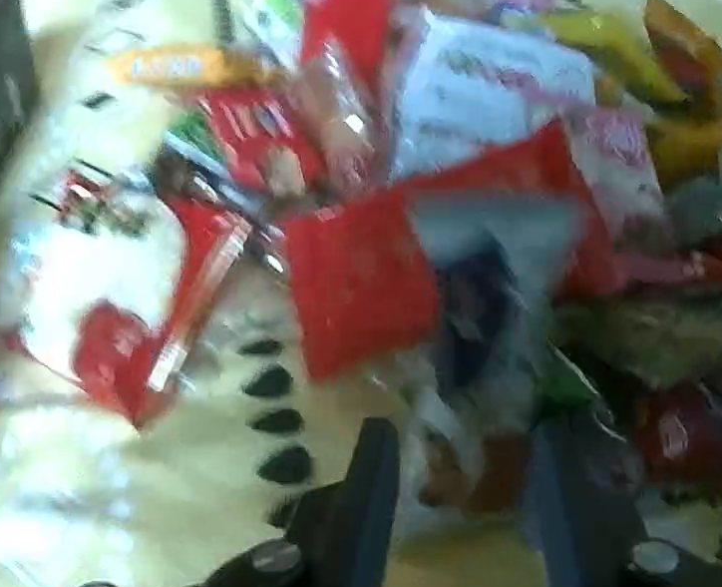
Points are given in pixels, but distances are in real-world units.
The distance from the spot at pixel (276, 41) to the spot at pixel (337, 185) is 14 centimeters.
The distance from the spot at pixel (721, 171) to the spot at pixel (93, 100) is 38 centimeters.
The distance from the spot at pixel (352, 109) to the spot at pixel (14, 140) is 25 centimeters.
Relative to the camera, the spot at pixel (352, 109) sits at a depth of 23 centimeters.
From the camera's viewpoint, the farther of the spot at pixel (14, 140) and the spot at pixel (721, 171) is the spot at pixel (14, 140).
Along the camera's viewing axis, the spot at pixel (159, 581) is 16 centimeters out.
